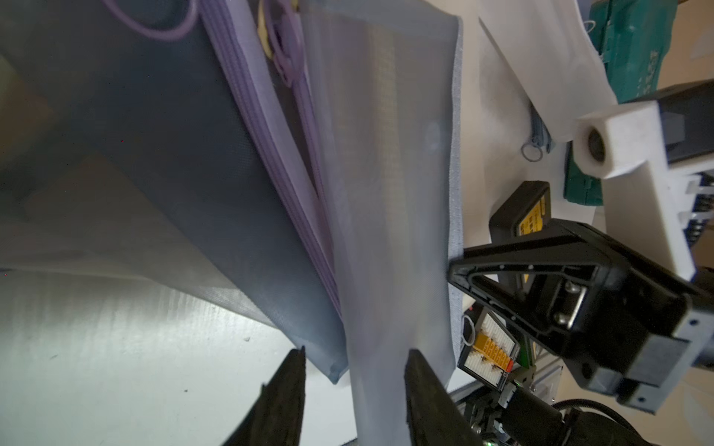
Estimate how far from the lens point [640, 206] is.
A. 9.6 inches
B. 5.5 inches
B.
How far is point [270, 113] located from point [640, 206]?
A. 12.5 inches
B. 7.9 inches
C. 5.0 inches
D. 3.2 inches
B.
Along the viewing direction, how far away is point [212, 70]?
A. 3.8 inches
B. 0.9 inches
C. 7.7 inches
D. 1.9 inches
A.
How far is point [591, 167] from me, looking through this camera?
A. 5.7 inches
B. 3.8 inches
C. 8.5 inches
A.
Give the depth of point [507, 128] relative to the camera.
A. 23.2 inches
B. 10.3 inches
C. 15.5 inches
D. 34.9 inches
B.
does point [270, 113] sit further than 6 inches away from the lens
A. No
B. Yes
A.
